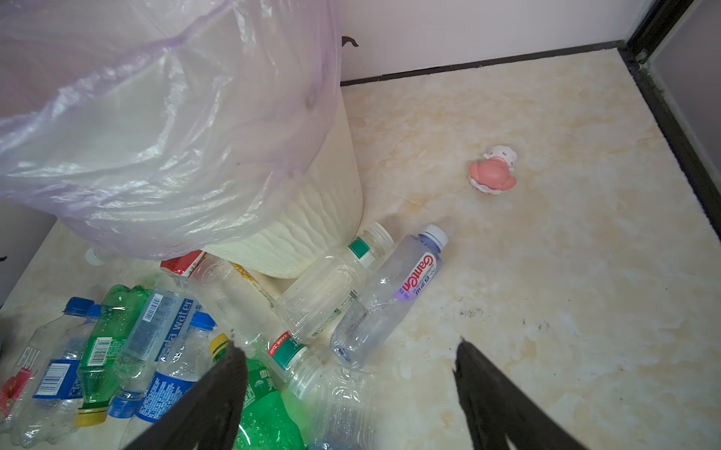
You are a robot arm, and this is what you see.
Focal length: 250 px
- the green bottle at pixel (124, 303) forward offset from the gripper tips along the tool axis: 0.209 metres
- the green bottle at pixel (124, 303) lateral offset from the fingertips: 0.333 metres left
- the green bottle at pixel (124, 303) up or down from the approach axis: down
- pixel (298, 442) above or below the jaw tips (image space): below
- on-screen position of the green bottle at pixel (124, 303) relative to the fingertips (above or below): above
